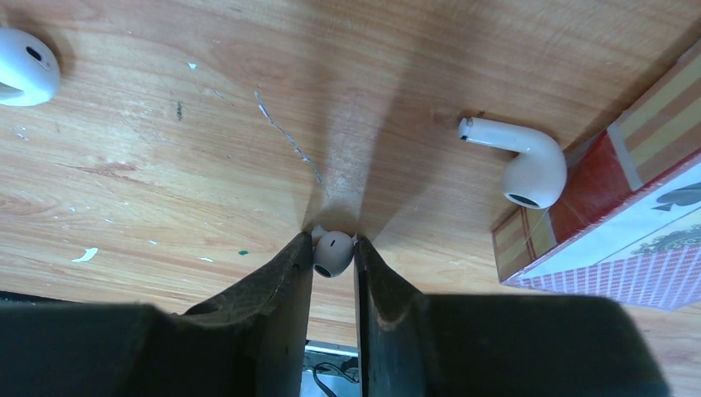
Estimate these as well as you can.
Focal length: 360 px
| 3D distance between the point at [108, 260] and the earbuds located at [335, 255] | 0.139 m. |
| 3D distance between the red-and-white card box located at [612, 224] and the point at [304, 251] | 0.090 m. |
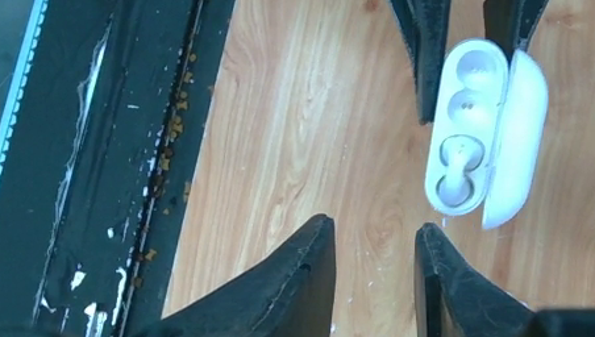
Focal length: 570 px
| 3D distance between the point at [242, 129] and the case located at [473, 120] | 0.312 m. |
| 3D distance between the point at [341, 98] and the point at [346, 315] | 0.182 m. |
